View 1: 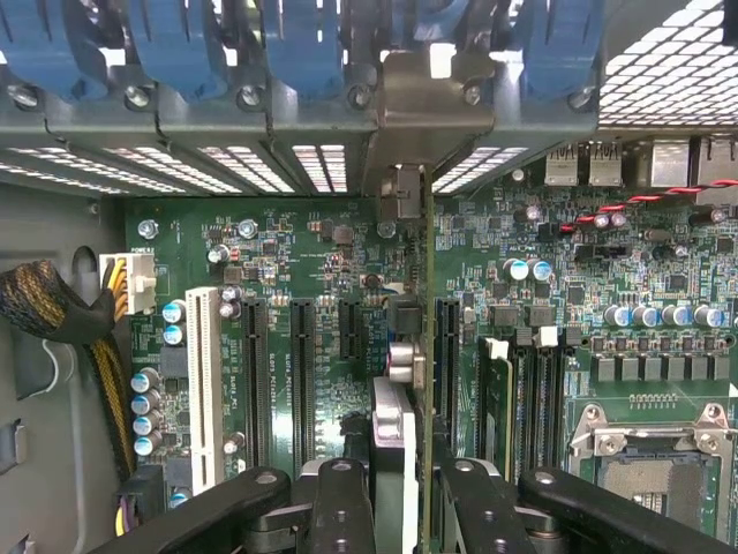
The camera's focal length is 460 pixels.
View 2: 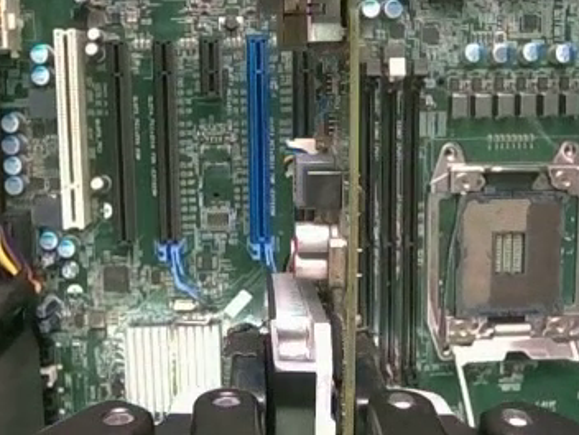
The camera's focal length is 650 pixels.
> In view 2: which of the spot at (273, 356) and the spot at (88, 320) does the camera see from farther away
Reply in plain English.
Between the spot at (273, 356) and the spot at (88, 320), the object deeper in the scene is the spot at (88, 320).
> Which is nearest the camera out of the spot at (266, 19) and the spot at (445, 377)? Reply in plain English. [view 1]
Of the spot at (445, 377) and the spot at (266, 19), the one nearer the lens is the spot at (266, 19).
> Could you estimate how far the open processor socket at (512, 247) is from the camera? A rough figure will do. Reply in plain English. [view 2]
From the lens, the open processor socket at (512, 247) is about 310 millimetres away.
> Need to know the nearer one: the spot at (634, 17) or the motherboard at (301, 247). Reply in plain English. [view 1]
Looking at the spot at (634, 17) and the motherboard at (301, 247), the camera sits closer to the spot at (634, 17).
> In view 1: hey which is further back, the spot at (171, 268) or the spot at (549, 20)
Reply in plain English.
Between the spot at (171, 268) and the spot at (549, 20), the greater distance from the camera belongs to the spot at (171, 268).
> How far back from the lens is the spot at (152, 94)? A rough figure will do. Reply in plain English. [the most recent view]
Judging by eye, the spot at (152, 94) is 284 millimetres from the camera.
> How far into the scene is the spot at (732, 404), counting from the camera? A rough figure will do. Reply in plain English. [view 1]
The spot at (732, 404) has a depth from the camera of 205 millimetres.
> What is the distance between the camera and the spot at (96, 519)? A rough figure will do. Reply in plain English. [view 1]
Seen from the camera, the spot at (96, 519) lies at a depth of 181 millimetres.
